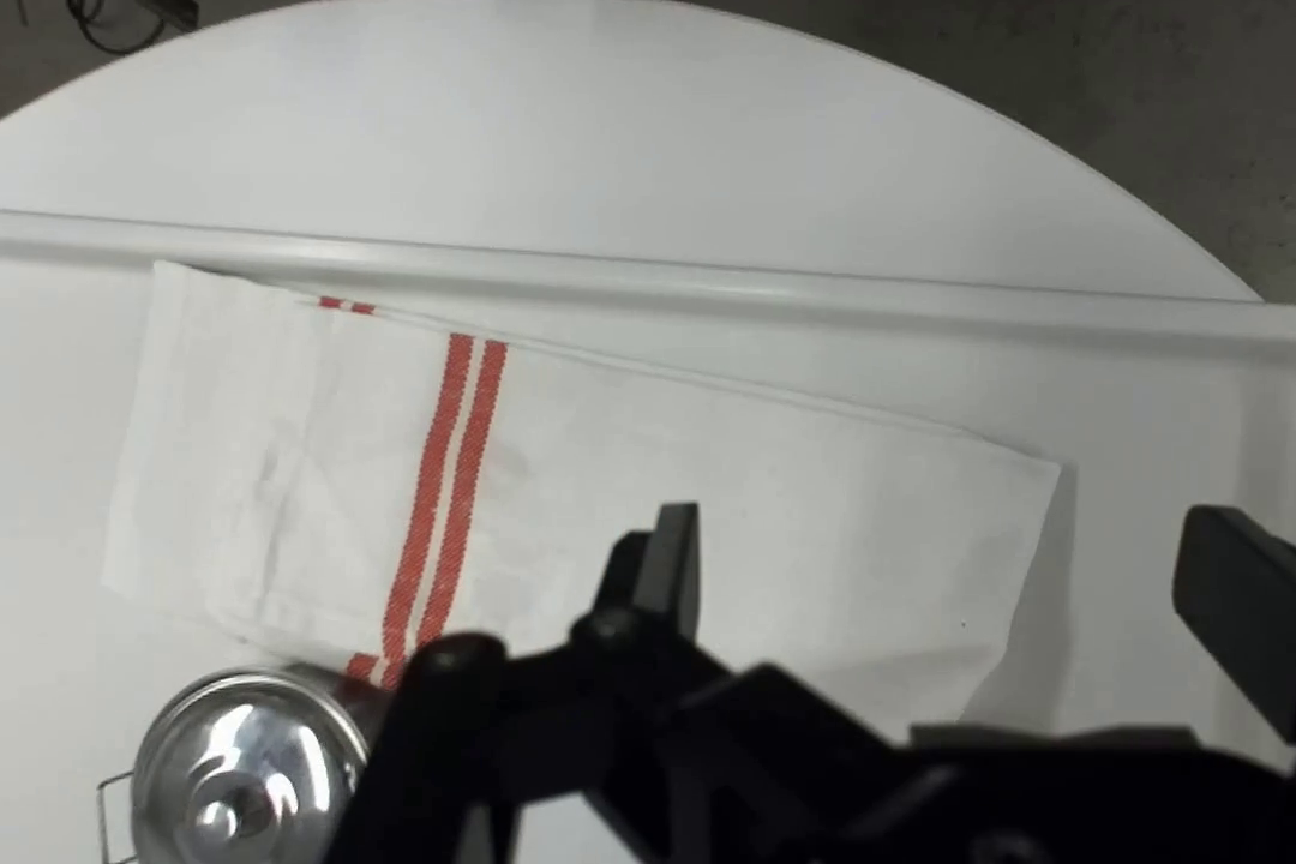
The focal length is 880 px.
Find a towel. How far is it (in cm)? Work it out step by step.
Pixel: (391, 469)
Edge pixels: (124, 442), (1008, 627)
Apparent span = √((1008 - 124)² + (627 - 442)²) = 903 px
Real span ≈ 37.5 cm
Distance from the camera = focal length · real span / apparent span = 880 · 37.5 / 903 = 36.5 cm
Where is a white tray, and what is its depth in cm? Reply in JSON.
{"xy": [1197, 400], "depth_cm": 31.5}
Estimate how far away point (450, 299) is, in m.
0.360
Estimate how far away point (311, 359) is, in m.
0.366
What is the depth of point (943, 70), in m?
1.076
